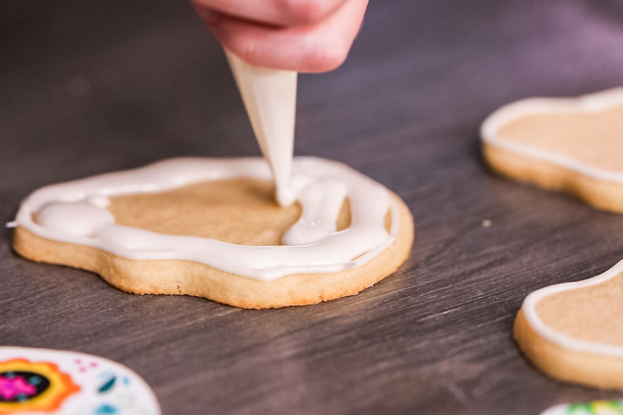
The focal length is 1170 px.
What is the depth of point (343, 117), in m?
0.357
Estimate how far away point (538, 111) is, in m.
0.337
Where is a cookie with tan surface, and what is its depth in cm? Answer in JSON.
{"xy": [221, 232], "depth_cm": 27.9}
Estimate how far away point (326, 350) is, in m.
0.250
